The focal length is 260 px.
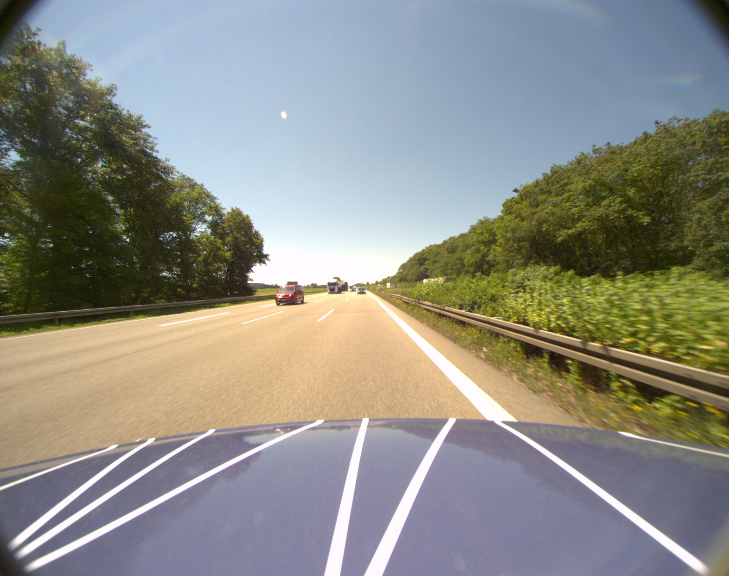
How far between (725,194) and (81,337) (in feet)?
154

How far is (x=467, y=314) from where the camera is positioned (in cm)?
817

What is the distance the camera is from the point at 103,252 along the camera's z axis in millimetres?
21280

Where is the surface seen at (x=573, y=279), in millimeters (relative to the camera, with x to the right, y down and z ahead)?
(27339, -1447, 33794)

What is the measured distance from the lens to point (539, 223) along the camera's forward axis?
3906 cm

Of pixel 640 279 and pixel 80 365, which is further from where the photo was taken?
pixel 640 279

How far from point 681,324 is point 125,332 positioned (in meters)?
16.0

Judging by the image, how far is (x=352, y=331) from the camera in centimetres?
957

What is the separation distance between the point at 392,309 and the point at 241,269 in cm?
3278

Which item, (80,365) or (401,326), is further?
(401,326)

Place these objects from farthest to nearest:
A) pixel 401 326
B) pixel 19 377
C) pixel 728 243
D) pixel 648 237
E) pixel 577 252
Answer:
1. pixel 577 252
2. pixel 648 237
3. pixel 728 243
4. pixel 401 326
5. pixel 19 377

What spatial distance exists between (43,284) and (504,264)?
68.3 metres

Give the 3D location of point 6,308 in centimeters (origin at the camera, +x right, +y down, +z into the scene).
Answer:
(-2398, 121, 1710)

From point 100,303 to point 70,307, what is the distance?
1839 mm

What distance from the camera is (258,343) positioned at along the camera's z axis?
7.91 metres

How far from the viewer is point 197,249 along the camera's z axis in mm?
30091

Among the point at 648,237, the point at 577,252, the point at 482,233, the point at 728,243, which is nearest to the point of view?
the point at 728,243

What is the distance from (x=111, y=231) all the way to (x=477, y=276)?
193 ft

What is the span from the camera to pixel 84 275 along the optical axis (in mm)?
19691

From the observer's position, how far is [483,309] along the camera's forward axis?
325 inches

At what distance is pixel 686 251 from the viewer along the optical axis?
29.5m

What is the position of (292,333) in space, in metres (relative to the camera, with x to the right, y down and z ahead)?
(-2.74, 1.58, 9.59)

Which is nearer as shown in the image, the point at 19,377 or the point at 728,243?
the point at 19,377
